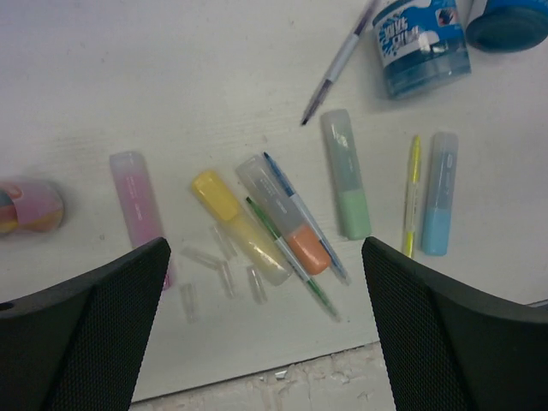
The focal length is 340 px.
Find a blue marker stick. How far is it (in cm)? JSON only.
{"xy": [437, 193], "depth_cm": 31.4}
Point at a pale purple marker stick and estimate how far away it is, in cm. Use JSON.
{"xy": [137, 205], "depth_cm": 26.7}
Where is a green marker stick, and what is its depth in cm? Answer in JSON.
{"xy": [346, 175], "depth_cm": 29.6}
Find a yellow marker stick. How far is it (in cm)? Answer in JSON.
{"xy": [235, 227], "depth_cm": 28.3}
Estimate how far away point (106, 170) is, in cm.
27.3
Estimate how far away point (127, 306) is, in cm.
11.2
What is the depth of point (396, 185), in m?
0.32
